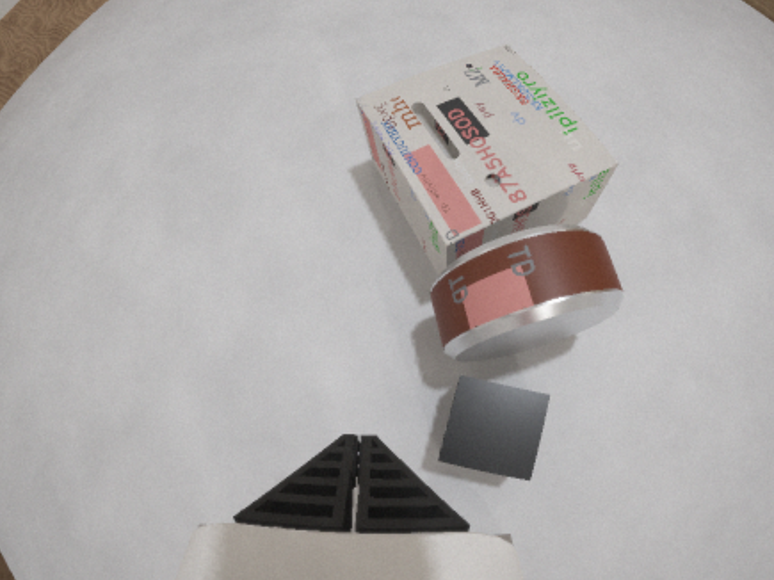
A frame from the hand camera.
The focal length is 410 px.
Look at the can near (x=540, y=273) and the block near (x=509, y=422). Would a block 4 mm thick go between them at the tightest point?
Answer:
Yes.
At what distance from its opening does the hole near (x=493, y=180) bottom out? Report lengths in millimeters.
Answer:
4
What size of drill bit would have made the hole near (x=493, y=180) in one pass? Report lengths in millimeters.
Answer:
8
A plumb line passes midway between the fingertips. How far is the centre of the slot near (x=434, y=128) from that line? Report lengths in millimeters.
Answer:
149
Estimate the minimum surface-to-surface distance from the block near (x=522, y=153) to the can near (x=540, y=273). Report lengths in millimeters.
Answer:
10
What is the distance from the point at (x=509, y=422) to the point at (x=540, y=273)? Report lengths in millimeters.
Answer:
69
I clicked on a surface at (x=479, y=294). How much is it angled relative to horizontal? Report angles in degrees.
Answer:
38
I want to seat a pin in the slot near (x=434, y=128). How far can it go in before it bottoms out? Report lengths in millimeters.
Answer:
8
